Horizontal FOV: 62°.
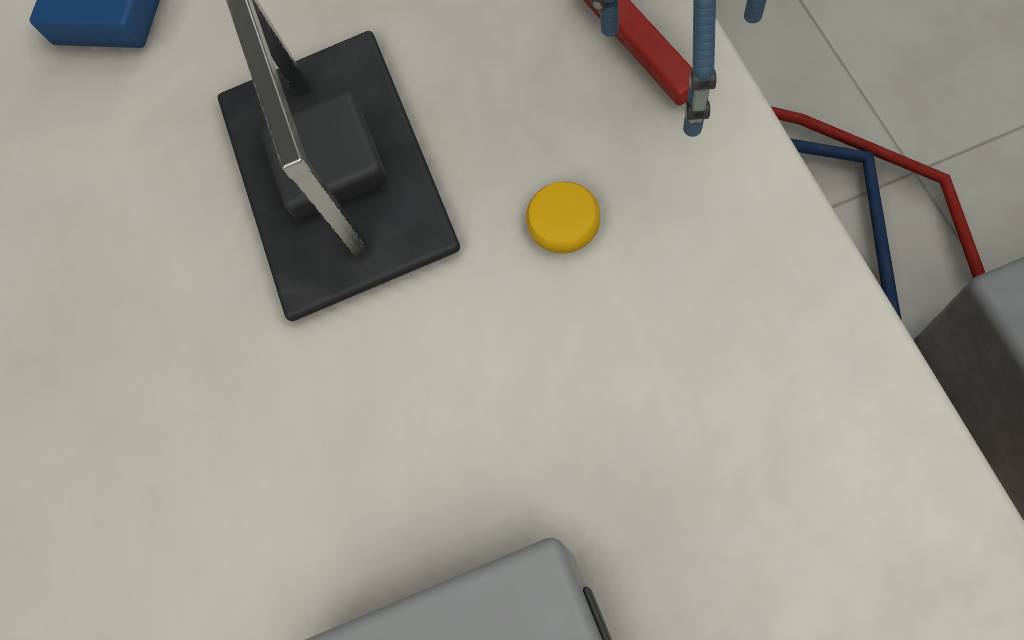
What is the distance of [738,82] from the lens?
2.733ft

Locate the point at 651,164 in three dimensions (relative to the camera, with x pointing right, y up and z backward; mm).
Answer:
(134, 149, -817)

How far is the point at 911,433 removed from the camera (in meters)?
0.701

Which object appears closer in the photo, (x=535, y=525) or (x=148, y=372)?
(x=535, y=525)

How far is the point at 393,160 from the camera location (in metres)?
0.843

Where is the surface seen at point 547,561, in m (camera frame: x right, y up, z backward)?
(0.025, -0.168, -0.593)

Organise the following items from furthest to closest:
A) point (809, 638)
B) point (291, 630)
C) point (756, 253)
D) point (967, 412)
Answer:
point (967, 412), point (756, 253), point (291, 630), point (809, 638)

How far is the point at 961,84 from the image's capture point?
5.550 feet

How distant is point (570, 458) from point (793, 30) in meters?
1.389

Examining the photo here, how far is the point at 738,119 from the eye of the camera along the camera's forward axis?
0.820 metres

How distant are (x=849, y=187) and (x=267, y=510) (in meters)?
1.321

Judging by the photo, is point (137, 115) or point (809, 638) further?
point (137, 115)

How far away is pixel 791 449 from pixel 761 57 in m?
1.284

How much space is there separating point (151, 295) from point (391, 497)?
1.075 ft

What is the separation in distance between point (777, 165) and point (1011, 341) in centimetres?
62.0

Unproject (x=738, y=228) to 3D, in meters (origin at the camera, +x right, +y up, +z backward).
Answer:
(0.208, 0.084, -0.783)

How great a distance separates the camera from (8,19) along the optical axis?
1.001 meters

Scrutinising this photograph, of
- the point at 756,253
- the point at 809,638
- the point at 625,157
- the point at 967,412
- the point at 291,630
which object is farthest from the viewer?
the point at 967,412

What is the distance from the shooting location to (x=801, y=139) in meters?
1.702

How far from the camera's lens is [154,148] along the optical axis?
2.981ft

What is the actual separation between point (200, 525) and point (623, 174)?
1.663ft

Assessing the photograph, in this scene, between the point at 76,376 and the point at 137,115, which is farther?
the point at 137,115

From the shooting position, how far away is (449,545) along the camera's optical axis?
0.725 m
